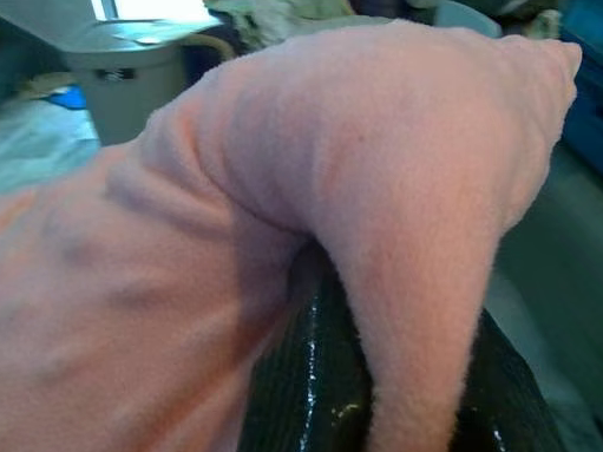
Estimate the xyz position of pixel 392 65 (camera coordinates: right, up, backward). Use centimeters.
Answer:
(1.5, 2.7, -7.8)

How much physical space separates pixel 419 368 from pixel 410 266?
0.012 metres

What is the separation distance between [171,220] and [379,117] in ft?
0.183

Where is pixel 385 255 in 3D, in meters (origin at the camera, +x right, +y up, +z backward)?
(0.011, -0.004, -0.061)

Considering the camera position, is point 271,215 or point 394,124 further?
point 271,215

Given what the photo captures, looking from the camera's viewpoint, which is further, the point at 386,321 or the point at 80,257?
the point at 80,257

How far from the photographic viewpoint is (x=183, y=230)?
0.348 ft

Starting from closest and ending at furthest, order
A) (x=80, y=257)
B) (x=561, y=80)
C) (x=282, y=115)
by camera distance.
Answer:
(x=282, y=115)
(x=80, y=257)
(x=561, y=80)

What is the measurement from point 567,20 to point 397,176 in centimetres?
120.8

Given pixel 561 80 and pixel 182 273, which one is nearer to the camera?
pixel 182 273

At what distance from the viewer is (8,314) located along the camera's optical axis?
0.108 meters

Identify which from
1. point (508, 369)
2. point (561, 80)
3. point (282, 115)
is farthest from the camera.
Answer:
point (561, 80)

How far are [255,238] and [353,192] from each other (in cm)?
4.0

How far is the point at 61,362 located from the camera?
99 mm

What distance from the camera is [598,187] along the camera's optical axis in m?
0.911

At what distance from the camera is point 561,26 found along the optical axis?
3.425 feet

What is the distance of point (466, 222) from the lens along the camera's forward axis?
0.061 meters

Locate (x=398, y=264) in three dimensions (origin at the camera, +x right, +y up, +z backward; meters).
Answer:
(0.012, -0.005, -0.060)

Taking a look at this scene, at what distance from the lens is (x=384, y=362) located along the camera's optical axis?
0.060m

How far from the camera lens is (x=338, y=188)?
0.229 feet

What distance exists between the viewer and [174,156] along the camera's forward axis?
0.360 ft

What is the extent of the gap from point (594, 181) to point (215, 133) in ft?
3.354

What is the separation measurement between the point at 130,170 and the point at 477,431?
9.6 cm
